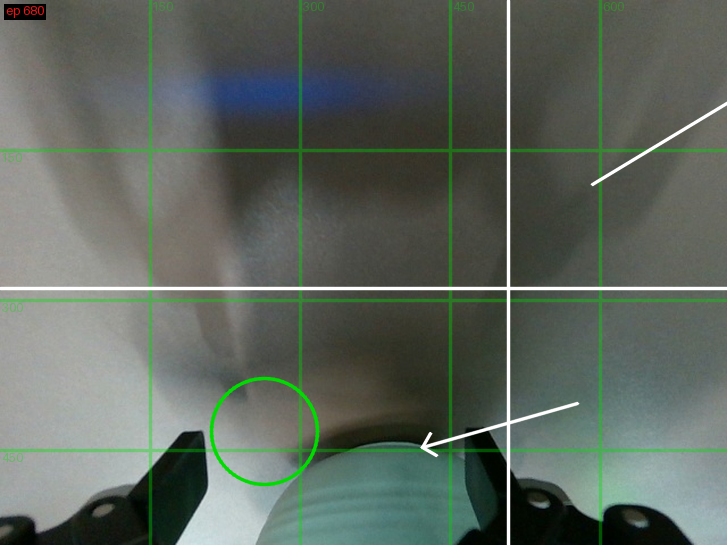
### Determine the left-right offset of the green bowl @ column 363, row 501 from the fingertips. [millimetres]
right: 10 millimeters

